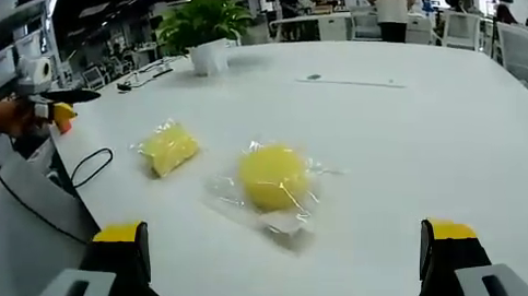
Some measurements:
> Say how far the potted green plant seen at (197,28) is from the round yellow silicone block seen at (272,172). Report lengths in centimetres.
Approx. 69.7 centimetres
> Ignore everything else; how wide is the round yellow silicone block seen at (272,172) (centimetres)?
Approx. 7.2 centimetres
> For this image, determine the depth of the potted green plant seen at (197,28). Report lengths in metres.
Approx. 0.739 metres
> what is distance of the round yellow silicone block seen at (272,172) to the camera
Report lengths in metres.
Approx. 0.253 metres
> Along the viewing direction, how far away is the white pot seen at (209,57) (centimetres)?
Approx. 80.8 centimetres
